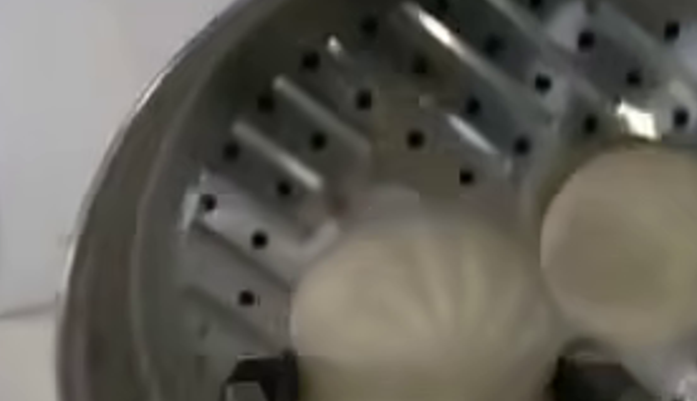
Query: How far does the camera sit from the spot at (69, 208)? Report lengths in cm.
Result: 47.8
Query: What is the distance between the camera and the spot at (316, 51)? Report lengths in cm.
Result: 30.8
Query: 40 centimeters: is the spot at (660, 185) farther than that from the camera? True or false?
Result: False
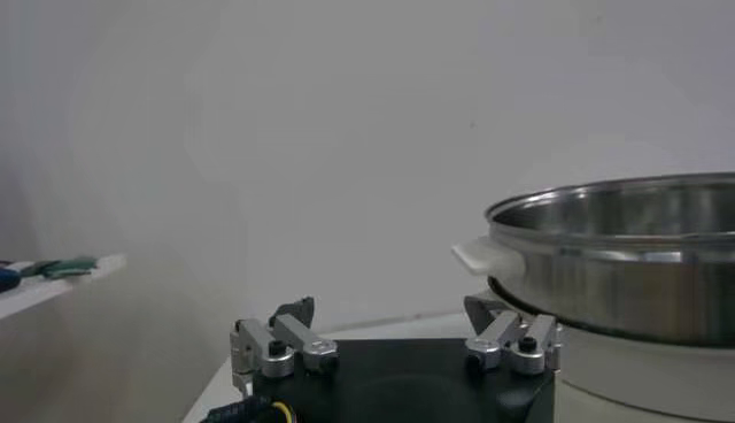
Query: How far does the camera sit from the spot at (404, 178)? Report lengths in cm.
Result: 64.6
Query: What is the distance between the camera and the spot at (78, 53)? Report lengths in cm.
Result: 59.2
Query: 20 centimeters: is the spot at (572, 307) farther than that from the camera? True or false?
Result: True
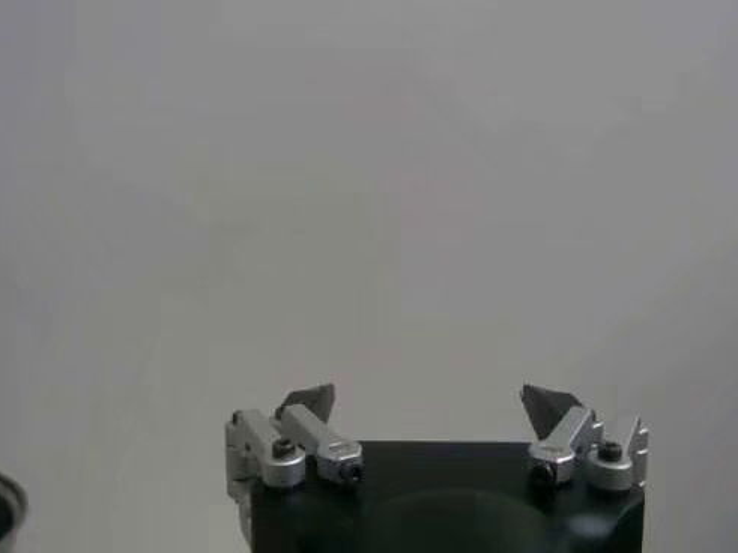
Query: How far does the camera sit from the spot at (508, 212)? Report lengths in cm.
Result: 51.2
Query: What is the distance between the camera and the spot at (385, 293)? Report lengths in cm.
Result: 54.1
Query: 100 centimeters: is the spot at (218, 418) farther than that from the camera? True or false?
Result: False
